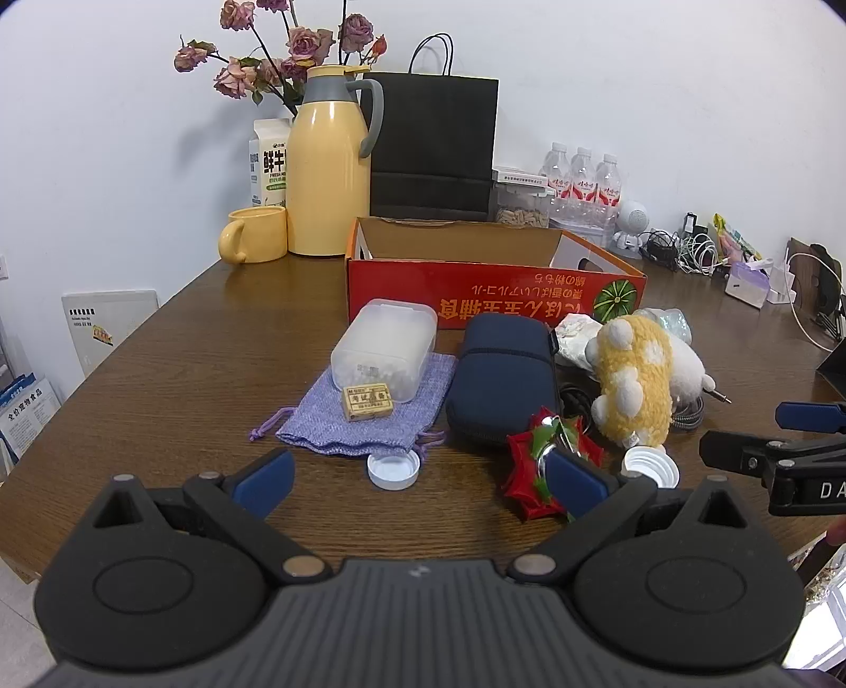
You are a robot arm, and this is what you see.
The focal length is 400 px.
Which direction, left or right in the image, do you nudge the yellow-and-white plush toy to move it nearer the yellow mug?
left
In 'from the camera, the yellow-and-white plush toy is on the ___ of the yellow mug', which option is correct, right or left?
right
